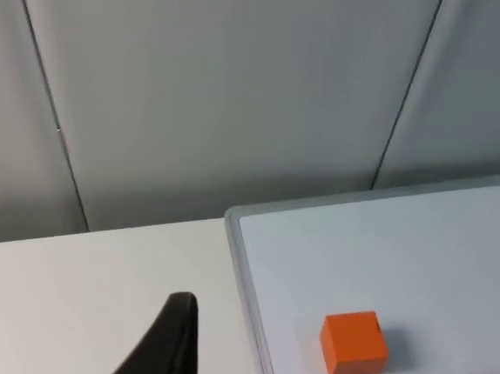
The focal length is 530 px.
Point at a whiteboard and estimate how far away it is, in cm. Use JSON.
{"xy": [414, 258], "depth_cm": 63.9}
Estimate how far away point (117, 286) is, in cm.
61.8
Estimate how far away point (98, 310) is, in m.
0.598
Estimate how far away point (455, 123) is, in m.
0.674
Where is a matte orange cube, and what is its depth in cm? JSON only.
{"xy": [352, 337], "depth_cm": 51.5}
